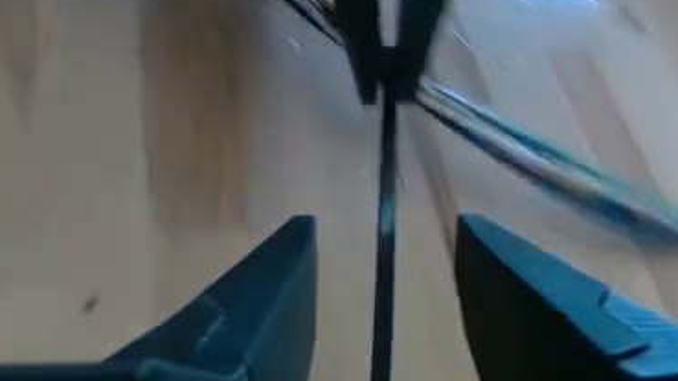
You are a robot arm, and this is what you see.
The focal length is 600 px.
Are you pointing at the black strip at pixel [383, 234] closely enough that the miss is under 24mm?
Nope.
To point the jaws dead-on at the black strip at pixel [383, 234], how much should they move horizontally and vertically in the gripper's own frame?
4mm right, 35mm down.
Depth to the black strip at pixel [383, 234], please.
About 183mm.
